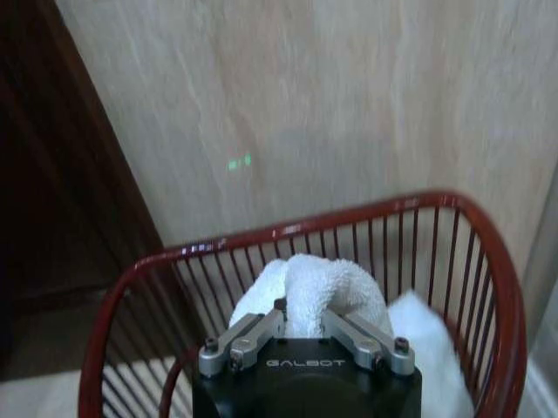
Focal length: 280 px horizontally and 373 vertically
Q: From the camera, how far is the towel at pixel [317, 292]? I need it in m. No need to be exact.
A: approximately 0.16 m
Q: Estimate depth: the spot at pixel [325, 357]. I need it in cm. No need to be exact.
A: approximately 13 cm
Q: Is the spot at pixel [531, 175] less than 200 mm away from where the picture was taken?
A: no
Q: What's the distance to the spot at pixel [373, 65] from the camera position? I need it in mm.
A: approximately 285 mm
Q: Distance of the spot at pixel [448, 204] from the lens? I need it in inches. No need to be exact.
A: approximately 11 in
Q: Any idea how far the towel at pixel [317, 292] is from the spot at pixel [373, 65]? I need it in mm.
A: approximately 205 mm
